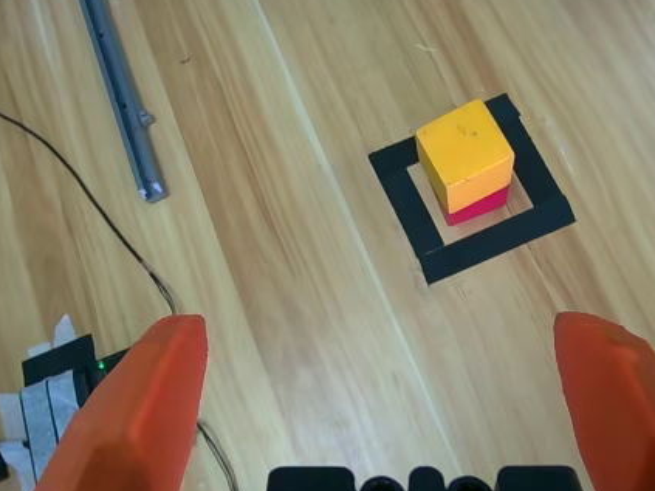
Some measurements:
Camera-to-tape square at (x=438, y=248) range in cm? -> 39.4 centimetres.
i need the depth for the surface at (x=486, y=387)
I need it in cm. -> 36.0 centimetres.
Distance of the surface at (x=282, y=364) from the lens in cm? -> 39.2 centimetres.
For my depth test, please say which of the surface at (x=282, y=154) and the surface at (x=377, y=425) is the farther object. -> The surface at (x=282, y=154).
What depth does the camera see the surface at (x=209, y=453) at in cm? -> 38.5 centimetres.
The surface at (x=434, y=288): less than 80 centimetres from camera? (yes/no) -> Yes.
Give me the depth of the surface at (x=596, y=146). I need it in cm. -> 39.2 centimetres.
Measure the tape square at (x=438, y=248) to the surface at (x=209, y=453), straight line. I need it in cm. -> 19.9 centimetres.
